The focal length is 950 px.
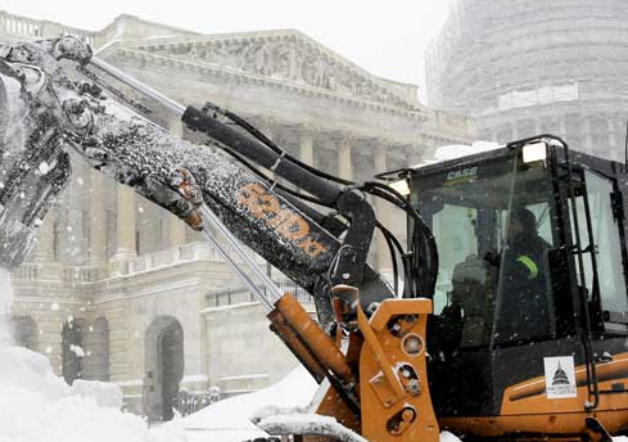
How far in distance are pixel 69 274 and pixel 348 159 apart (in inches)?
592

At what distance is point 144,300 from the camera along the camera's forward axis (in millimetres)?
36962

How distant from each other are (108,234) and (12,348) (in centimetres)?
3722

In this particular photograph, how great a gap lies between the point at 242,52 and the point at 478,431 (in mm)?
38798

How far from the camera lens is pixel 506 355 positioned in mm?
5325

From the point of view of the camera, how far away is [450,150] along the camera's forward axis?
44956 mm

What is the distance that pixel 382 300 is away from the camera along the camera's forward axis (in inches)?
213

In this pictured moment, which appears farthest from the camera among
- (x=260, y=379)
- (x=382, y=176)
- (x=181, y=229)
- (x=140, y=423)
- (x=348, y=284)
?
(x=181, y=229)

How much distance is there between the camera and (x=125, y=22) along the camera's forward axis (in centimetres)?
3891

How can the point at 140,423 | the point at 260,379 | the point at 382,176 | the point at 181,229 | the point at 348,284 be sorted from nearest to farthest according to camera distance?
the point at 140,423 < the point at 348,284 < the point at 382,176 < the point at 260,379 < the point at 181,229

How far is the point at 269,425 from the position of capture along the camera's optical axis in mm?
4708

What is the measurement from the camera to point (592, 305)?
5573mm

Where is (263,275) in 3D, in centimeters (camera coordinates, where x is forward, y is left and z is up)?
(535, 28, -31)

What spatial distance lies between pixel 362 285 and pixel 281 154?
3.12 ft

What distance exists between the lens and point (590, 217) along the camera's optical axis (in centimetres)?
551

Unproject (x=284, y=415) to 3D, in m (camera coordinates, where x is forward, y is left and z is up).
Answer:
(4.93, 0.15, -1.01)

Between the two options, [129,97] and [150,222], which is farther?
[150,222]

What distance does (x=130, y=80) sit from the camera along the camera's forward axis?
551 cm

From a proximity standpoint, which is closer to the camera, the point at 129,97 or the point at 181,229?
the point at 129,97

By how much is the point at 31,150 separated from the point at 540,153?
2899mm

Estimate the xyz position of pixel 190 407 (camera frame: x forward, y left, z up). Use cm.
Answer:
(3250, 421, -638)

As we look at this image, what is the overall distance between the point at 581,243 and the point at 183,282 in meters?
30.9

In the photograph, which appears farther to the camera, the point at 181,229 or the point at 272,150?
the point at 181,229
